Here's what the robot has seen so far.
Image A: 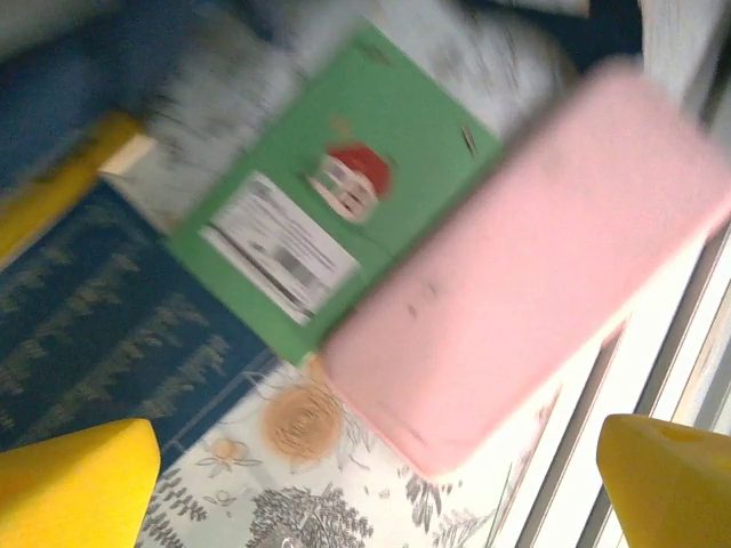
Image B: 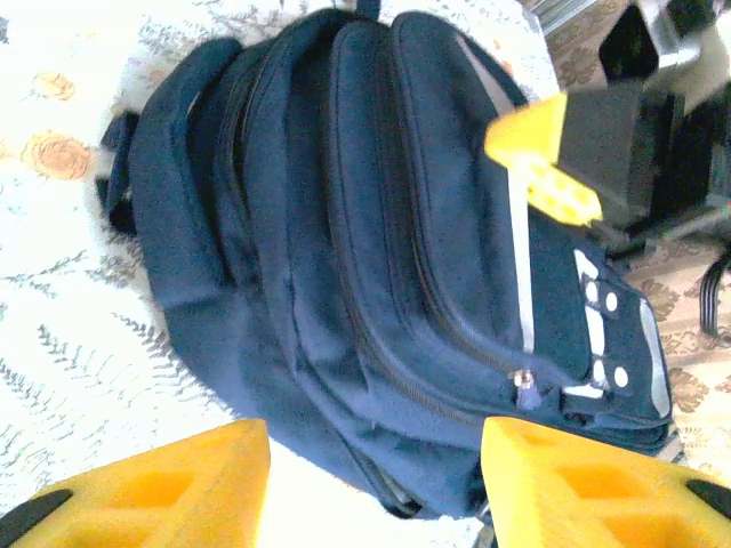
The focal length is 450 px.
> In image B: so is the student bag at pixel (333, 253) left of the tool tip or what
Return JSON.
{"answer": true}
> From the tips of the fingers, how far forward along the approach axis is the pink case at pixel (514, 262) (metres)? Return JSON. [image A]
{"answer_m": 0.112}
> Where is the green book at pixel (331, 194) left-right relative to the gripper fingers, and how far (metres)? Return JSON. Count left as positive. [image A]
{"left_m": 0.020}
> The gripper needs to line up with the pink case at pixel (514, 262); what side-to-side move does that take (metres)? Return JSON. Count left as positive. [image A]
{"left_m": -0.063}
